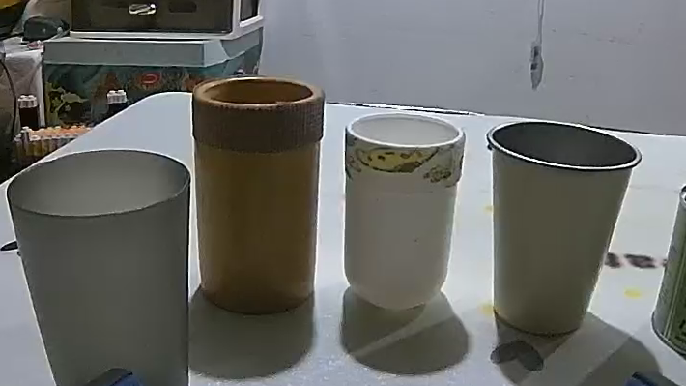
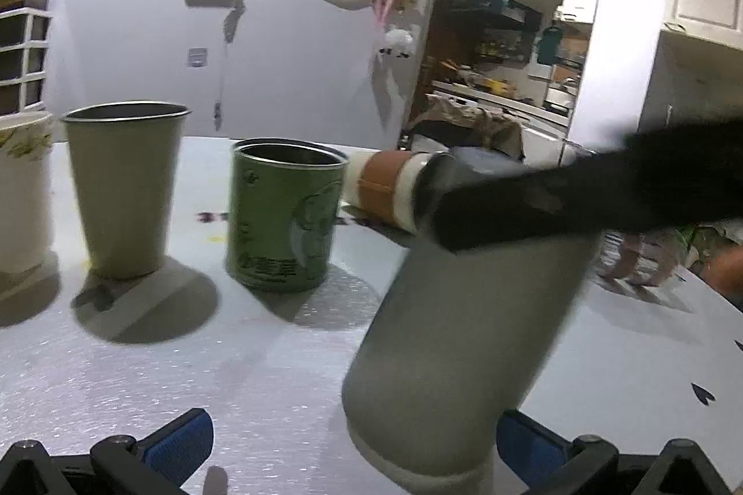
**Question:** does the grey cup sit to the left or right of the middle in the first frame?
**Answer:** Right

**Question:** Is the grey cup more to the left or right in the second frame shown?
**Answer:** Left

